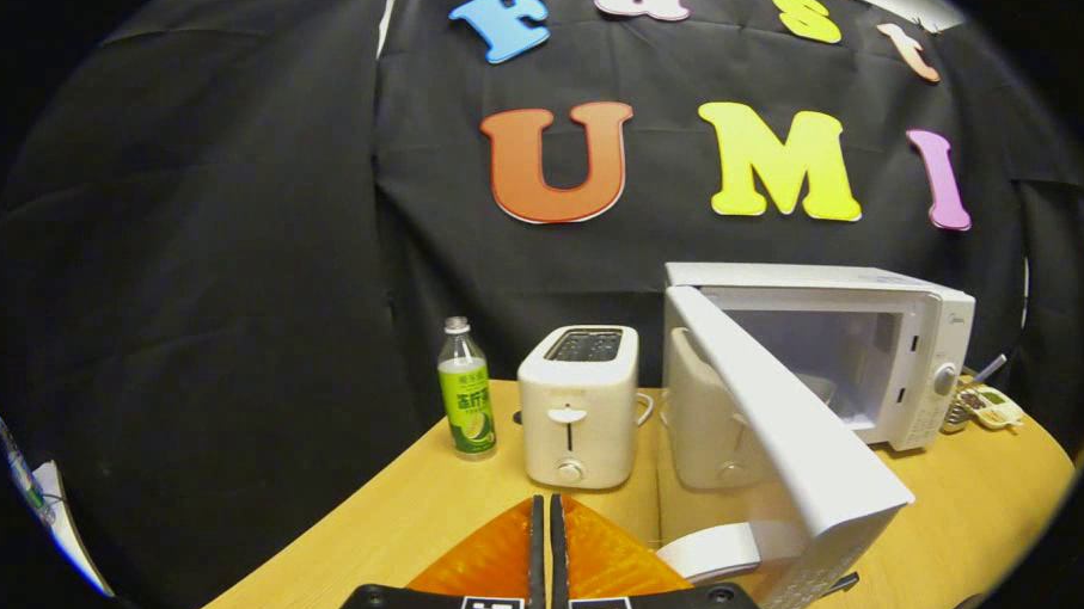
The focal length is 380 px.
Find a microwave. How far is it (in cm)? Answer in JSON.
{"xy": [845, 330], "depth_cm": 43.5}
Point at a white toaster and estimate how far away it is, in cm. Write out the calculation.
Location: (580, 363)
Endpoints: (521, 406), (634, 406)
Size in the image = 634 - 521 = 113 px
True size ~ 11.1 cm
Distance = focal length * true size / size in the image = 380 * 11.1 / 113 = 37.3 cm
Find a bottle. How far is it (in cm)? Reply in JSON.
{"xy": [463, 363], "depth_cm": 41.8}
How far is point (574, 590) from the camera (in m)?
0.077
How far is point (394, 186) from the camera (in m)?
0.663
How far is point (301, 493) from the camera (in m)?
0.564
